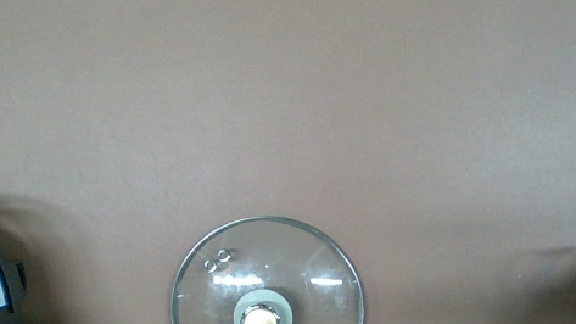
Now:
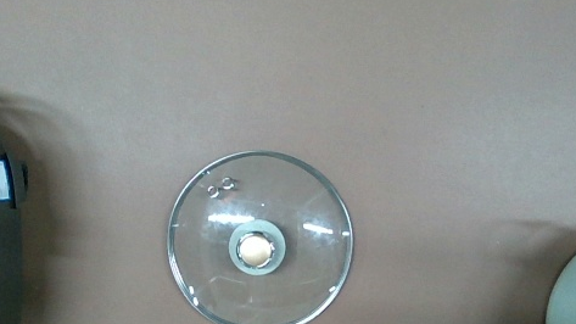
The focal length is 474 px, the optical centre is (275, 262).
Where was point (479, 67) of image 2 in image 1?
[470, 97]
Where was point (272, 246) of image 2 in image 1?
[277, 316]
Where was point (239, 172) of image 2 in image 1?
[234, 241]
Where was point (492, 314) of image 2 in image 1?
out of view
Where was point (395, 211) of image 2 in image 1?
[403, 258]
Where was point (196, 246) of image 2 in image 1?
[201, 322]
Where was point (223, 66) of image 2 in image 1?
[204, 136]
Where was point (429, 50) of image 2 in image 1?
[414, 88]
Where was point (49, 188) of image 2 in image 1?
[47, 282]
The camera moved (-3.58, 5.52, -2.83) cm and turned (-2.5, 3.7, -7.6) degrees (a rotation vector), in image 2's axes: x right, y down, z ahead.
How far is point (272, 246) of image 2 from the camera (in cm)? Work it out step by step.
Same point in image 1: (277, 316)
Lens distortion: small
With the camera's turn undone = (277, 316) rotated by (2.5, -3.7, 7.6) degrees = (241, 293)
Shift in y = 293 − 246 = 47 px
Pixels from centre = 293 − 262 = 31 px
Depth = (focal length × move down − pixels from centre × move ahead) / shift = (474 × 5.52 − 31 × (-2.83)) / 47 = (2616.48 − (-87.73)) / 47 = 2704.21 / 47 = 57.5 cm
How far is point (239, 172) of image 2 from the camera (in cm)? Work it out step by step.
Same point in image 1: (234, 241)
Lens distortion: small
With the camera's turn undone = (234, 241) rotated by (2.5, -3.7, 7.6) degrees = (207, 213)
Shift in y = 213 − 172 = 41 px
Pixels from centre = 213 − 262 = -49 px
Depth = (focal length × move down − pixels from centre × move ahead) / shift = (474 × 5.52 − (-49) × (-2.83)) / 41 = (2616.48 − 138.67) / 41 = 2477.81 / 41 = 60.4 cm
